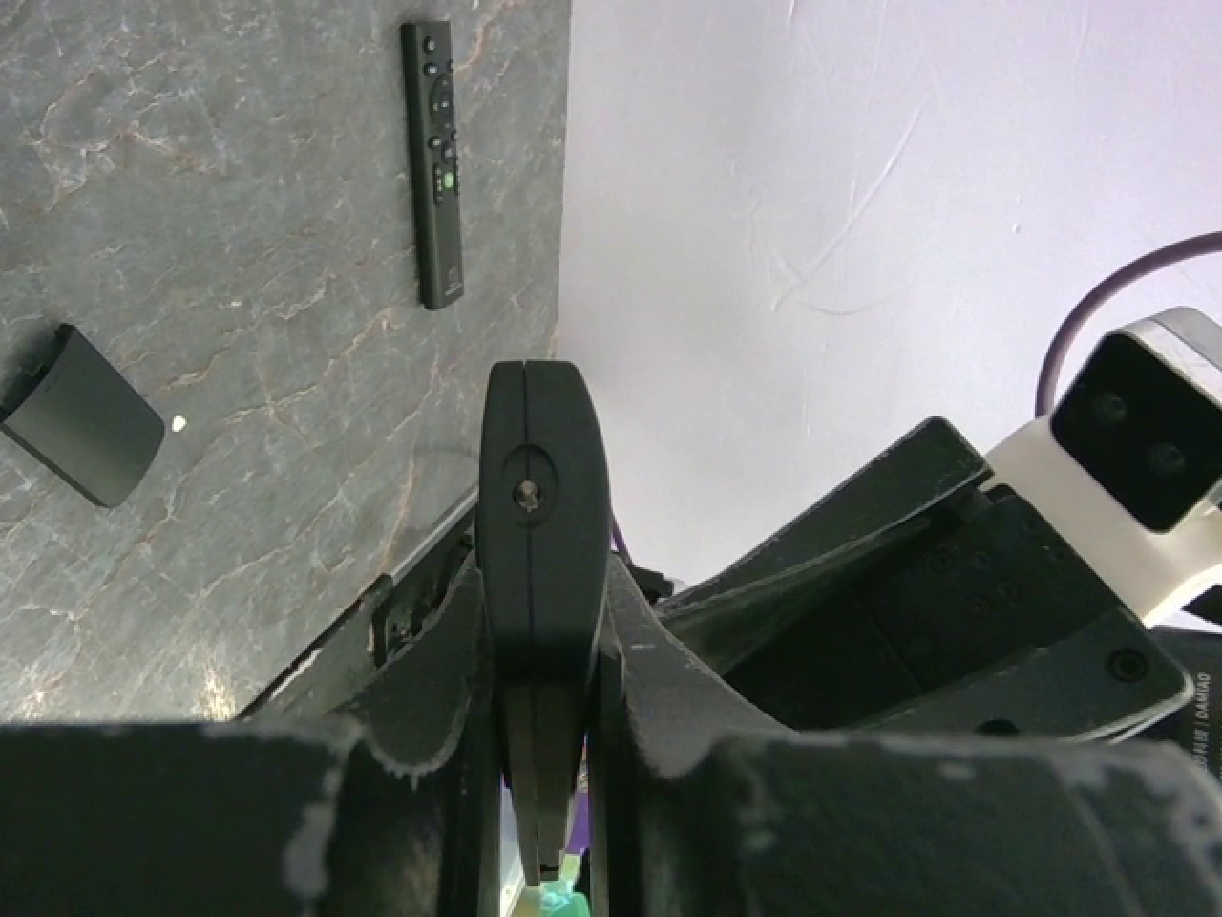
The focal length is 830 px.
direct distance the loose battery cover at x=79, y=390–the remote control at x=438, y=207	24.8 centimetres.
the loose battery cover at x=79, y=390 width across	3.8 centimetres.
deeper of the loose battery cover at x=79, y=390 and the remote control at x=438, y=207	The remote control.
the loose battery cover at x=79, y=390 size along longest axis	5.5 centimetres.
